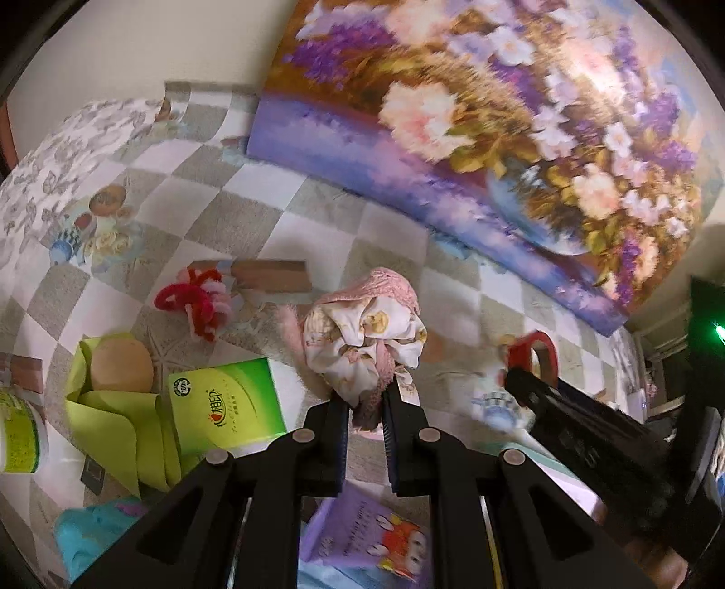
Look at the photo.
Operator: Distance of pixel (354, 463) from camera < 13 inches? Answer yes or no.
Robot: Yes
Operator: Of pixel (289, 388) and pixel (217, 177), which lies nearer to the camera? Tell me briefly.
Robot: The closer one is pixel (289, 388).
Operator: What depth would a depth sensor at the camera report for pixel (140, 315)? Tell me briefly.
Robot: Pixel (140, 315) sits about 5.9 inches away.
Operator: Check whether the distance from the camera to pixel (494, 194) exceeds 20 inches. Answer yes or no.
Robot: No
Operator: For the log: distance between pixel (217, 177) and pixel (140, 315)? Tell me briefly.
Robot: About 5.8 inches.
